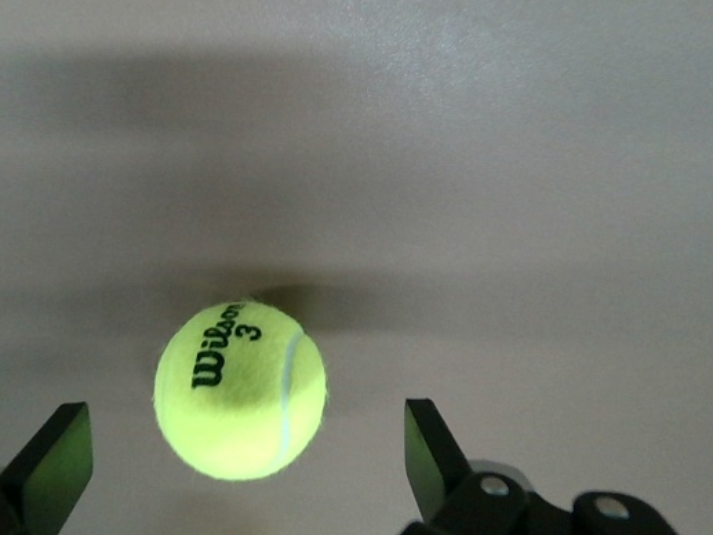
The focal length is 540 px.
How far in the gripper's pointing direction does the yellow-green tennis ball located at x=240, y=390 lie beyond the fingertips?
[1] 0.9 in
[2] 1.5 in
1
